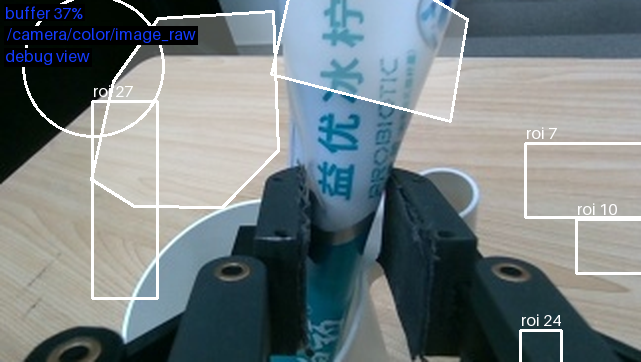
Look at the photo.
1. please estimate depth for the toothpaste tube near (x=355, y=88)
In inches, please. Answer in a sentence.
The distance between the lens and the toothpaste tube near (x=355, y=88) is 2.9 inches.
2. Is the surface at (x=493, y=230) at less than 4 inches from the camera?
no
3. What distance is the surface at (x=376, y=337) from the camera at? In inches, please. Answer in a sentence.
In this image, the depth of the surface at (x=376, y=337) is roughly 5.2 inches.
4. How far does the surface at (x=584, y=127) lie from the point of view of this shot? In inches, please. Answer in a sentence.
Seen from the camera, the surface at (x=584, y=127) lies at a depth of 10.6 inches.
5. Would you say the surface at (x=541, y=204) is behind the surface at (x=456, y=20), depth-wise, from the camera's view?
no
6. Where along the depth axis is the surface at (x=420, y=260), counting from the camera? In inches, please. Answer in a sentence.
The range from the camera to the surface at (x=420, y=260) is 3.0 inches.
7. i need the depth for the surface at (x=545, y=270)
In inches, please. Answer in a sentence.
The distance between the lens and the surface at (x=545, y=270) is 8.3 inches.
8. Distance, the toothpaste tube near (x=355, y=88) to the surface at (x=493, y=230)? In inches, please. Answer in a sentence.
The segment joining the toothpaste tube near (x=355, y=88) and the surface at (x=493, y=230) has a length of 7.4 inches.
